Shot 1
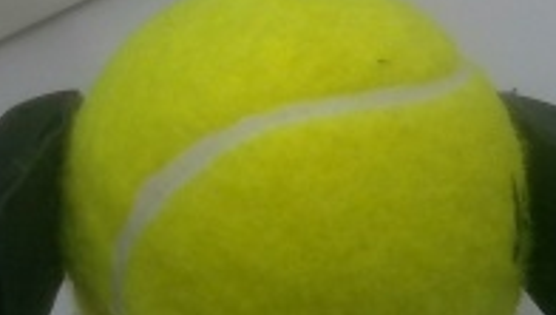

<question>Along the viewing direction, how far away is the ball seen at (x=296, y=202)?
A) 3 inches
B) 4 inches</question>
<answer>A</answer>
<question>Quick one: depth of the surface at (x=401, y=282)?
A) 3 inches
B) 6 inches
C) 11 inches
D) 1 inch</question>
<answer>A</answer>
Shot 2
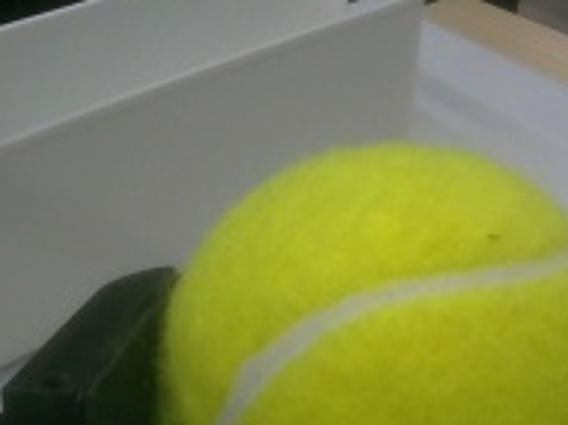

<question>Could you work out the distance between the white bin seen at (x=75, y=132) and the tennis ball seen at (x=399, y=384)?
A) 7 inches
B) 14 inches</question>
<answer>A</answer>
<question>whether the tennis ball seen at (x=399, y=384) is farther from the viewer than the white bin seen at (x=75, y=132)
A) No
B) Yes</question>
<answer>A</answer>
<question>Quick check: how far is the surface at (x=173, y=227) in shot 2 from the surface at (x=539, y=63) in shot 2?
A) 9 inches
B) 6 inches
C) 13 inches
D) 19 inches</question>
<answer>C</answer>
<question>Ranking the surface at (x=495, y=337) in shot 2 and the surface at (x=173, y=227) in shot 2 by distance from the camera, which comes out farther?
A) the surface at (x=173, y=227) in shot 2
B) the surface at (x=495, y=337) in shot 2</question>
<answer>A</answer>
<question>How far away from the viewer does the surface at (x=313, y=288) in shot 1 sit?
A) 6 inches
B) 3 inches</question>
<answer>B</answer>
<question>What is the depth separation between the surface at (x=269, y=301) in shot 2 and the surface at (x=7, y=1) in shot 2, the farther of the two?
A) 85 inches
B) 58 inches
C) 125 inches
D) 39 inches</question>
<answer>D</answer>
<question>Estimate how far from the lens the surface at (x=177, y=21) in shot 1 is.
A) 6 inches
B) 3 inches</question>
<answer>B</answer>
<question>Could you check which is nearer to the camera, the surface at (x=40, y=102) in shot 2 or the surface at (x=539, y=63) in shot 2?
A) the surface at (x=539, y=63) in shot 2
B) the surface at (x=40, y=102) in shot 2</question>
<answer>B</answer>
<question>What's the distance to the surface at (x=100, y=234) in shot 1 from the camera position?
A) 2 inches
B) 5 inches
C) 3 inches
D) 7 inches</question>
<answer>C</answer>
